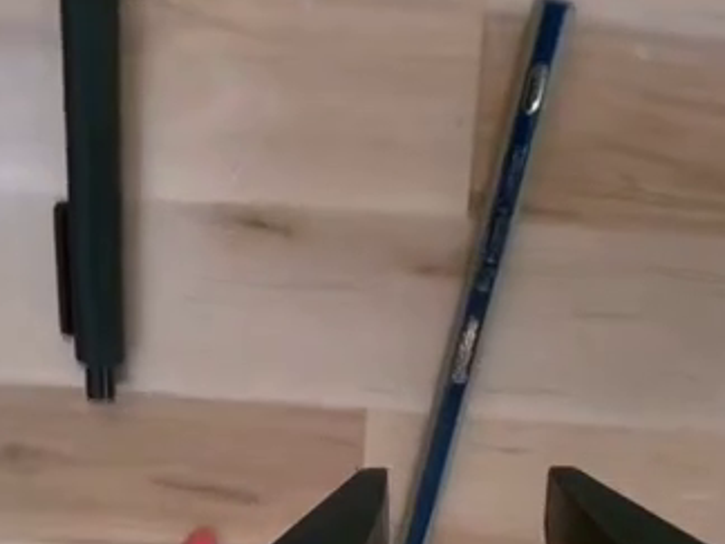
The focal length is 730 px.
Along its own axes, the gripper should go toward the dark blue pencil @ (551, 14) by 16 mm to the right and 71 mm up.
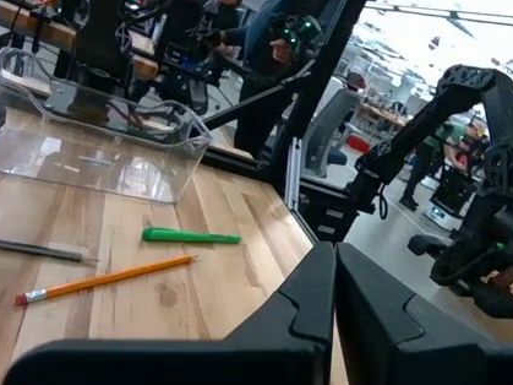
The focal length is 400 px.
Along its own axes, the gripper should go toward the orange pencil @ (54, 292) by 215 mm to the left and 131 mm down.
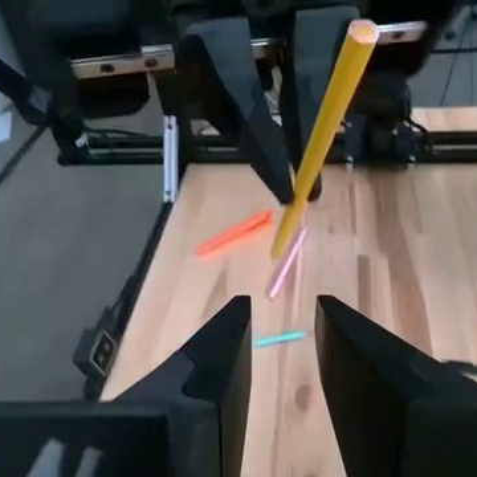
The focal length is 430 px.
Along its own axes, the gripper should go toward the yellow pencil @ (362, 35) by 13 mm to the right and 64 mm up.
